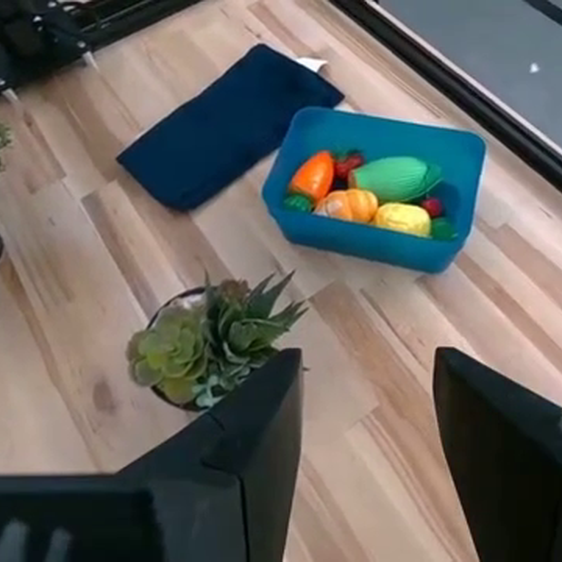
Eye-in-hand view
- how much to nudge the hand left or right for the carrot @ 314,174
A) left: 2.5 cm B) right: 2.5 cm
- A)
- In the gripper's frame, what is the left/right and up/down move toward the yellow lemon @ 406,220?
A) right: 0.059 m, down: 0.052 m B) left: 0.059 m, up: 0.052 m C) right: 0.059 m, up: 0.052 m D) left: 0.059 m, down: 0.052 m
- A)
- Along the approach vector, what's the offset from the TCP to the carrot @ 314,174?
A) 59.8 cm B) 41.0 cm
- B)
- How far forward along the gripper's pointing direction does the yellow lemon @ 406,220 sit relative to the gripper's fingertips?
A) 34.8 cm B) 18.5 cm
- A)
